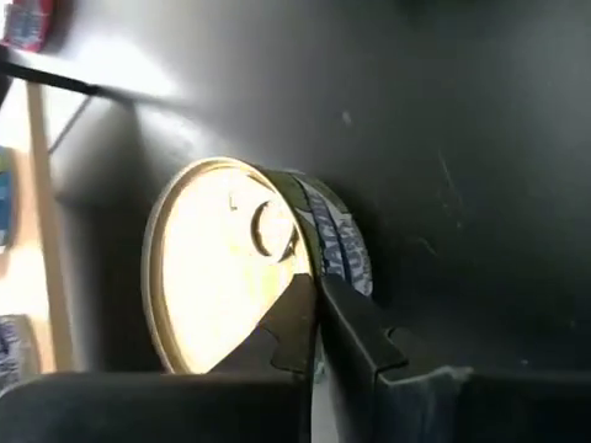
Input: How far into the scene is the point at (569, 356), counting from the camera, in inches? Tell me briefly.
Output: From the lens, the point at (569, 356) is about 3.9in away.
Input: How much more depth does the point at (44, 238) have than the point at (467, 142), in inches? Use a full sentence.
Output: The point at (44, 238) is farther from the camera than the point at (467, 142) by 4.8in.
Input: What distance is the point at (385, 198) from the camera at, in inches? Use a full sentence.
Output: From where the picture was taken, the point at (385, 198) is about 5.2in away.
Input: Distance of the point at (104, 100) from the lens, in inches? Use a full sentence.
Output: The range from the camera to the point at (104, 100) is 10.7in.
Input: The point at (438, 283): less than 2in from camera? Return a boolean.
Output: False
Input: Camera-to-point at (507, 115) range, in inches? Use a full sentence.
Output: The distance from the camera to the point at (507, 115) is 4.3in.
